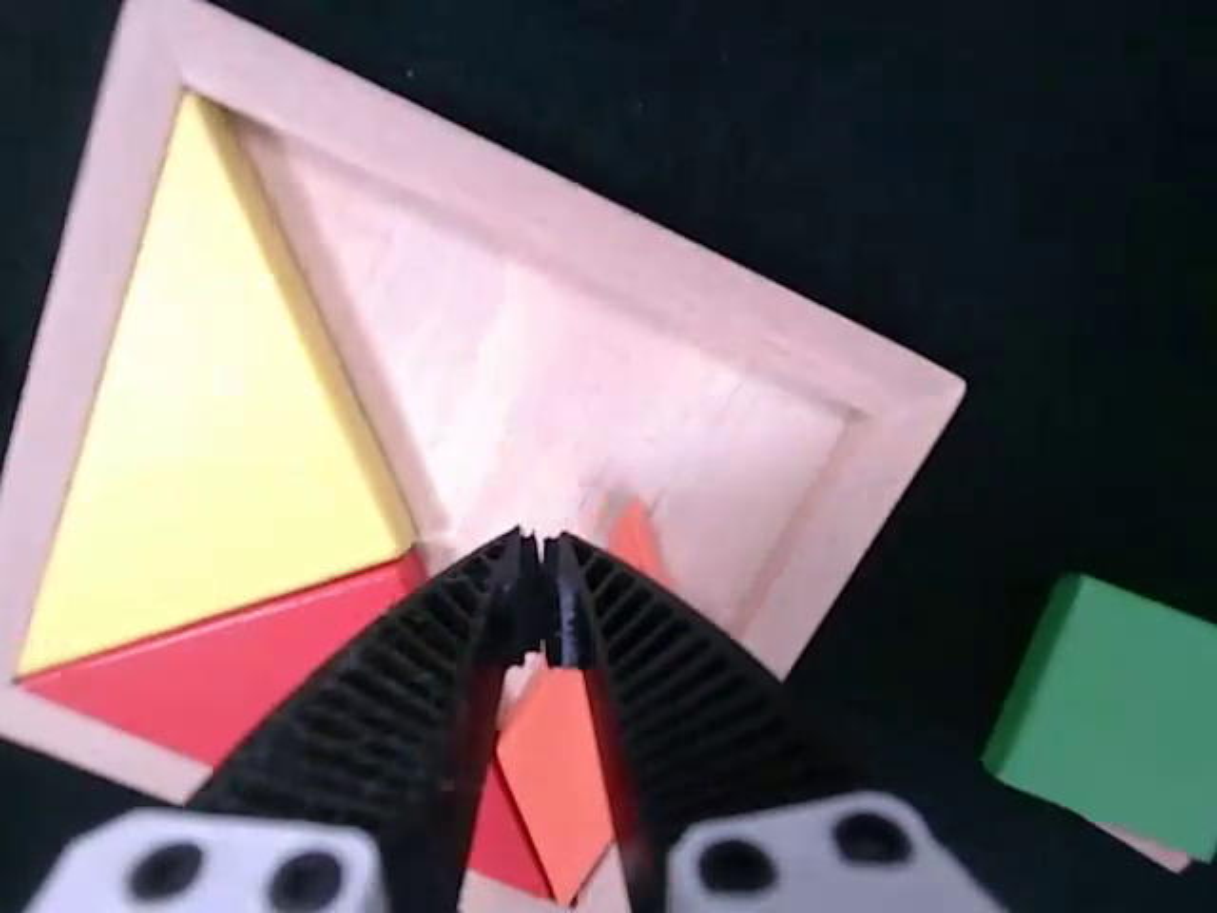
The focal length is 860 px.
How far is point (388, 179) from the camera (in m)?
0.12
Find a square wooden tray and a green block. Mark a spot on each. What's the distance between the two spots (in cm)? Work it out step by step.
Square wooden tray: pixel (571, 212), depth: about 12.3 cm
Green block: pixel (1103, 716), depth: about 13.3 cm
Difference in the image plane: about 11.0 cm
Depth difference = 13.3 - 12.3 = 1.0 cm
Distance = sqrt(difference in the image plane^2 + depth difference^2) = sqrt(11.0^2 + 1.0^2) = 11.0 cm
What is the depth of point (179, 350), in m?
0.13
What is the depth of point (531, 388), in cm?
13.1
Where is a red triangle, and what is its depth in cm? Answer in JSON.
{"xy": [229, 657], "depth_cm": 13.8}
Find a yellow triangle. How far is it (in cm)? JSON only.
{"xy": [212, 440], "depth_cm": 13.2}
